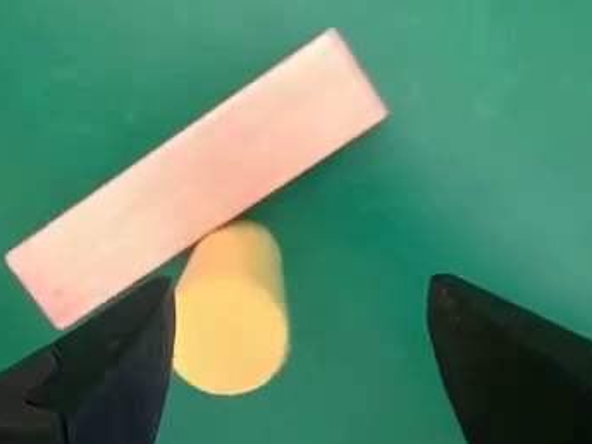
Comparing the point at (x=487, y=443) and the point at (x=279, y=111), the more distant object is the point at (x=279, y=111).
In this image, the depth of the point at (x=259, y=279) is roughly 11.8 cm.
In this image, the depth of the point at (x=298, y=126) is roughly 14.7 cm.
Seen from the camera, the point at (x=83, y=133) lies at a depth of 16.3 cm.
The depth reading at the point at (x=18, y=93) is 16.0 cm.
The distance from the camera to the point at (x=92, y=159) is 16.5 cm.
